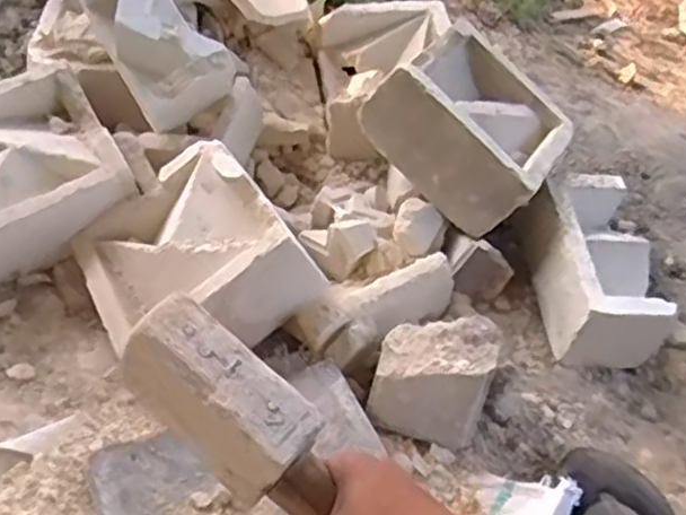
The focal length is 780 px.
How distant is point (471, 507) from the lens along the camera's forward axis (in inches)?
29.10

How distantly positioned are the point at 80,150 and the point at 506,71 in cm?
51.1

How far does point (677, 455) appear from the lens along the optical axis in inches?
31.90

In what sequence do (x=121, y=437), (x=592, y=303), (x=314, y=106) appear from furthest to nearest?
(x=314, y=106)
(x=592, y=303)
(x=121, y=437)

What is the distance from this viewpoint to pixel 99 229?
847mm

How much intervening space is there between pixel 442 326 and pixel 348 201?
0.236m

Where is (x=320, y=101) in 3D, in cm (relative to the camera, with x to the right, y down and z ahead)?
(-3.1, -21.9, 109.7)

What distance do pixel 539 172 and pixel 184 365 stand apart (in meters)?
0.510

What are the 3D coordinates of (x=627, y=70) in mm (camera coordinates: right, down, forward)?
(516, -339, 1441)

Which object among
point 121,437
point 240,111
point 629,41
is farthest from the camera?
point 629,41

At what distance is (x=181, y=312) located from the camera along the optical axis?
52.6 cm

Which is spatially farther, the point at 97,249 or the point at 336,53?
the point at 336,53

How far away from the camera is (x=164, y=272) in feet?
2.577

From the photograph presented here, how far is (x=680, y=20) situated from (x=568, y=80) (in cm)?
75.1

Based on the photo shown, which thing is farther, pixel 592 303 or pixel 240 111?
pixel 240 111

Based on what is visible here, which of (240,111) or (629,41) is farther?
(629,41)

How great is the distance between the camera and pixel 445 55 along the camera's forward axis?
3.094 ft

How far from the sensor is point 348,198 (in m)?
0.948

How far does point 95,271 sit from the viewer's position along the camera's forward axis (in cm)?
81.1

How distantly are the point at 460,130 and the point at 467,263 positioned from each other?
0.483ft

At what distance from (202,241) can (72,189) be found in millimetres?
157

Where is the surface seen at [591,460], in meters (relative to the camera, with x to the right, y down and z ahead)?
(0.241, 0.196, 0.768)

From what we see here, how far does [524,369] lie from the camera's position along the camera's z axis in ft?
2.830
